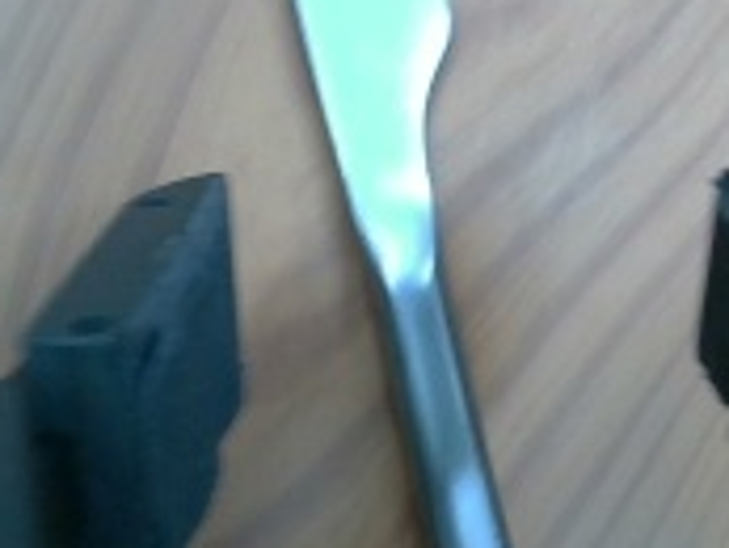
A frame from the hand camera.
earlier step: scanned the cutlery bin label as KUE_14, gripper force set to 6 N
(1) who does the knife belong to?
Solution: i can't tell who owns the knife from a photo.
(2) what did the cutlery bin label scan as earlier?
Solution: the cutlery bin label scanned as KUE_14.
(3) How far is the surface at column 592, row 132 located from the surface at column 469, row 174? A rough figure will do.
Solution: approximately 2 cm
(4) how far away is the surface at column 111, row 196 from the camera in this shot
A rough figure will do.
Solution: approximately 13 cm
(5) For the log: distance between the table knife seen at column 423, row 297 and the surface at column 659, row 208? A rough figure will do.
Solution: approximately 4 cm
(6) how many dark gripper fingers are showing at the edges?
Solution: two of them
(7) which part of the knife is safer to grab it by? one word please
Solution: handle
